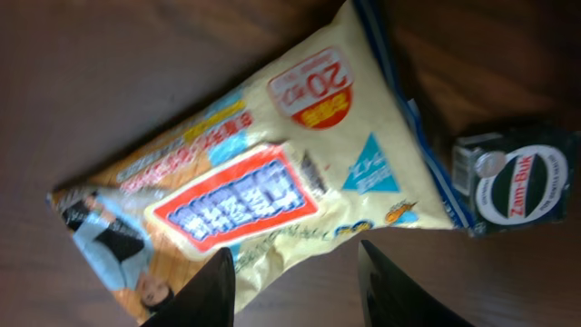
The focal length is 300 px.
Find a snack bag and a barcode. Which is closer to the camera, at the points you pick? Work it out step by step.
Snack bag: pixel (291, 169), depth ≈ 15.0 cm
Barcode: pixel (460, 154), depth ≈ 18.4 cm
Compare the depths: 15.0 < 18.4
Closer: snack bag
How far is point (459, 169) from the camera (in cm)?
18.5
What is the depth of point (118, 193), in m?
0.165
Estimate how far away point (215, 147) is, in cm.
14.8
